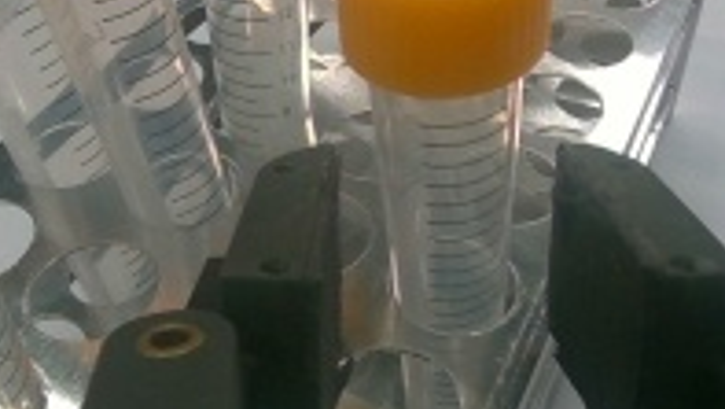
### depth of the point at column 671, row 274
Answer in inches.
2.9 in.

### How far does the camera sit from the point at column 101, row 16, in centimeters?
10.1 cm.

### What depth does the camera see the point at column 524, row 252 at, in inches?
4.2 in.

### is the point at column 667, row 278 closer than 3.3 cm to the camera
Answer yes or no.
No.

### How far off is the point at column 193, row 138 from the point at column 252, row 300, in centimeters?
4.7 cm.

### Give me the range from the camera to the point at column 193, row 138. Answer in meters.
0.119 m.

